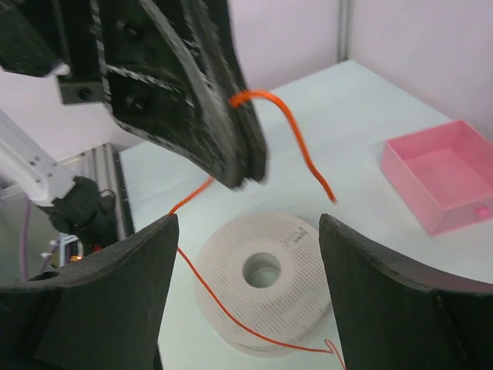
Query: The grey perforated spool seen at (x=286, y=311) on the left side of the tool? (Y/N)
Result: N
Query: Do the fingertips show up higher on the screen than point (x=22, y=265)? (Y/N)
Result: Y
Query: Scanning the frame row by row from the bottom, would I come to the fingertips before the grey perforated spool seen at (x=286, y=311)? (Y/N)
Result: N
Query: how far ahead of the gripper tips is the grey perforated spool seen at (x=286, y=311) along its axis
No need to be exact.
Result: 4 cm
